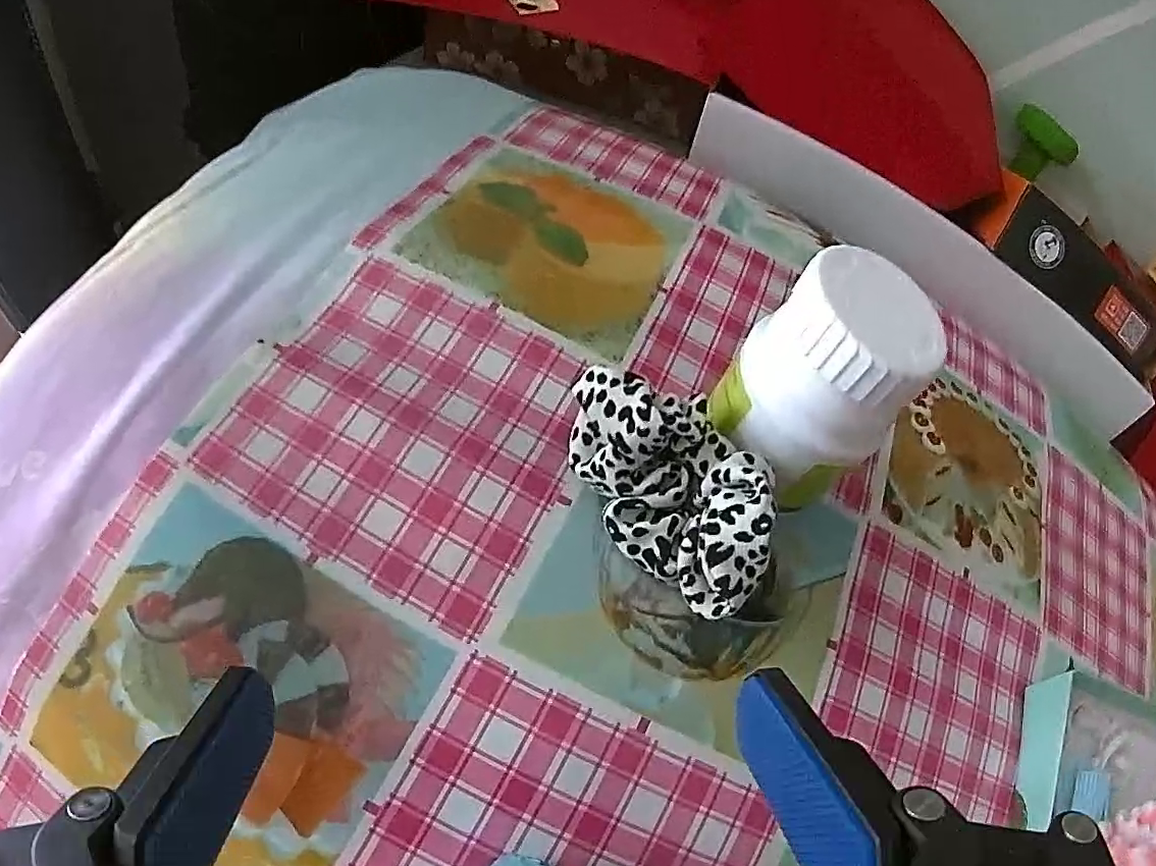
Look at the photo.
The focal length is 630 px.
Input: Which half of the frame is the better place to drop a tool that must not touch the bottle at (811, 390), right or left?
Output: Left
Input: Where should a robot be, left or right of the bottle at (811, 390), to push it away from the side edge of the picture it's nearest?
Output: Right
